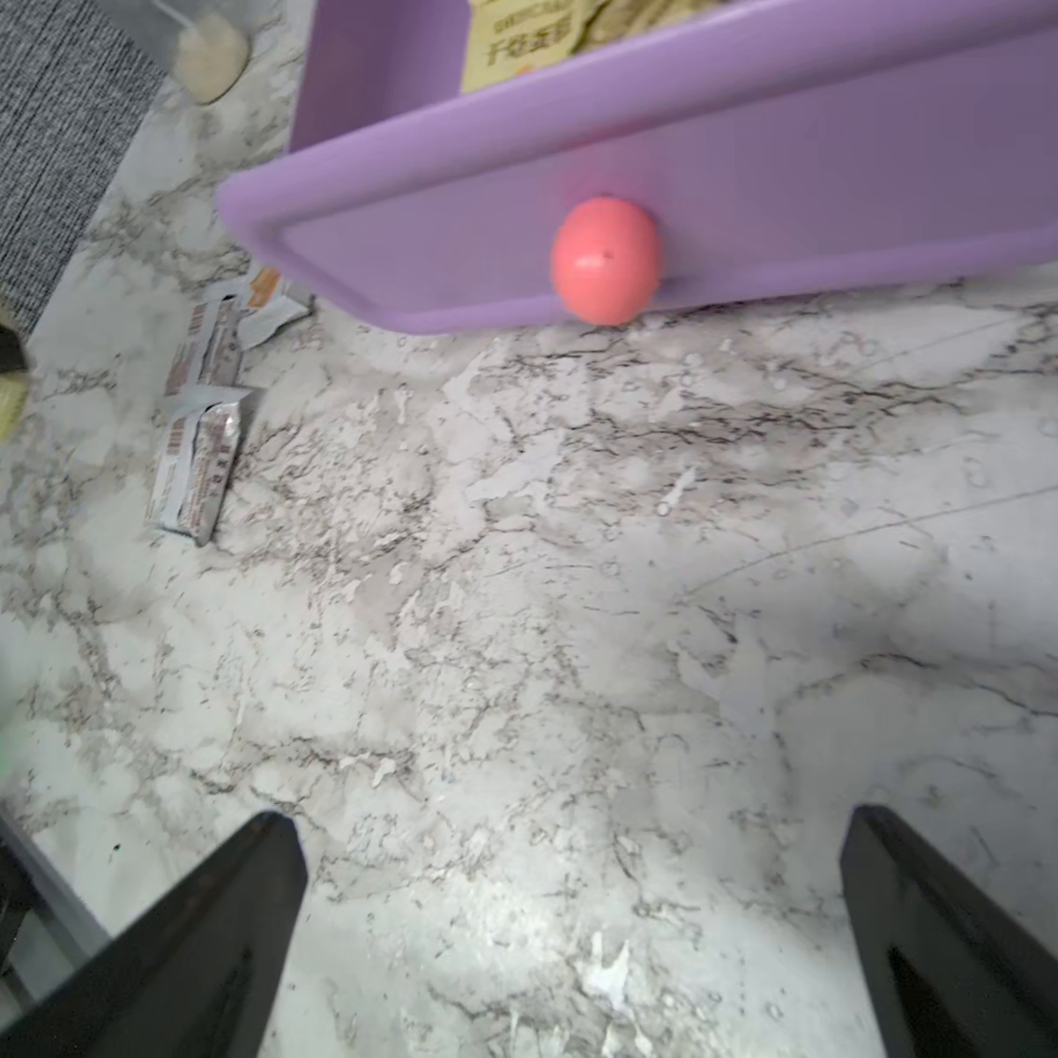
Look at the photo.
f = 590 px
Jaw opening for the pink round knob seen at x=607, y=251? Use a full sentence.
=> In reality, the pink round knob seen at x=607, y=251 is 0.9 inches wide.
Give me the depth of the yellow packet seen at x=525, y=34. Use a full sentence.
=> The yellow packet seen at x=525, y=34 sits 6.8 inches from the camera.
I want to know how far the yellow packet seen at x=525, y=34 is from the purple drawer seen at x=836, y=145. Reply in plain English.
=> Straight-line distance, the yellow packet seen at x=525, y=34 to the purple drawer seen at x=836, y=145: 4.7 inches.
